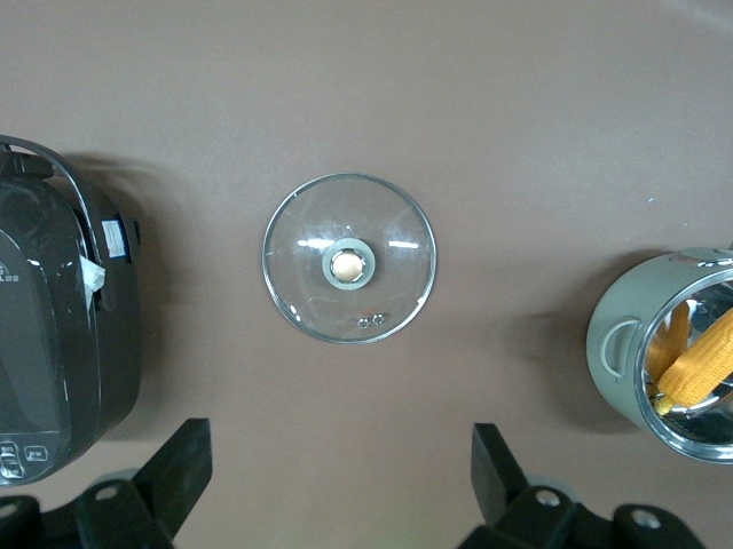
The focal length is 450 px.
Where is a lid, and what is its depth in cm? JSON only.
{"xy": [349, 243], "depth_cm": 58.6}
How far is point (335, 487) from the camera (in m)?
0.674
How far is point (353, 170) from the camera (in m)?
0.603
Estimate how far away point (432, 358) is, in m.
0.644
